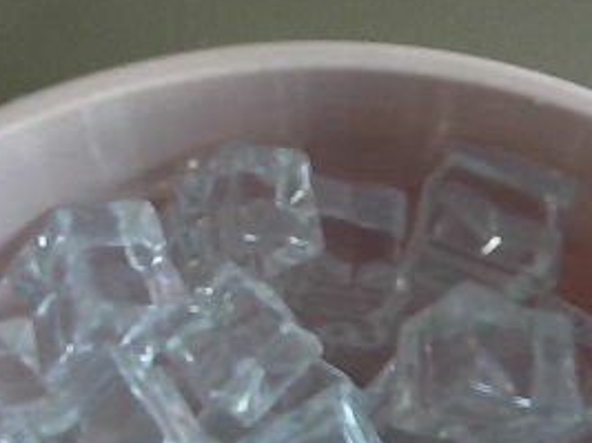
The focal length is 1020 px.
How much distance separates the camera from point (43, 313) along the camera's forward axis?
0.17 meters

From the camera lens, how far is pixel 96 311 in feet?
0.56

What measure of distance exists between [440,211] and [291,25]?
0.08m

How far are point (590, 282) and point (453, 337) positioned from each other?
0.088 ft

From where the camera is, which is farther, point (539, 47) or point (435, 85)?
point (539, 47)

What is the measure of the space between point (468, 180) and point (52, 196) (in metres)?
0.07

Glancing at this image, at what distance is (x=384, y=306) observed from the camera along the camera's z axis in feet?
0.58

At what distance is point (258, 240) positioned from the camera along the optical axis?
17.4 cm

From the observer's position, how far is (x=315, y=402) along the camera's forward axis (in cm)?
17.1

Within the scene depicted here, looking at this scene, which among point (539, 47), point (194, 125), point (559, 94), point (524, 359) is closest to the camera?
point (559, 94)

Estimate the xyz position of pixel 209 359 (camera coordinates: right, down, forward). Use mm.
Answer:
(-14, 23, 174)

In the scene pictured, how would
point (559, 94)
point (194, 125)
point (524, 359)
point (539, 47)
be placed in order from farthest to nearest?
point (539, 47), point (524, 359), point (194, 125), point (559, 94)

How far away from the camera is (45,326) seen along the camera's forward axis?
173 mm

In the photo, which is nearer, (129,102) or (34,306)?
(129,102)

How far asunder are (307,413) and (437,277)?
3.1cm

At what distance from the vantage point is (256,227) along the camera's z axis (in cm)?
17.4

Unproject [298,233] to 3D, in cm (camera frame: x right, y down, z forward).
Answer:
(0.0, 0.2, 17.4)

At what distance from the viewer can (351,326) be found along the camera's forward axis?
0.580 ft

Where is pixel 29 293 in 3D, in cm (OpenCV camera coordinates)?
(-4.3, 1.2, 17.2)

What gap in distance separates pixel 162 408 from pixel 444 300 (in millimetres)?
50

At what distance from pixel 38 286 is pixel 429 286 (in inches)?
2.54

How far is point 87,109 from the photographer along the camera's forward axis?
0.13 m
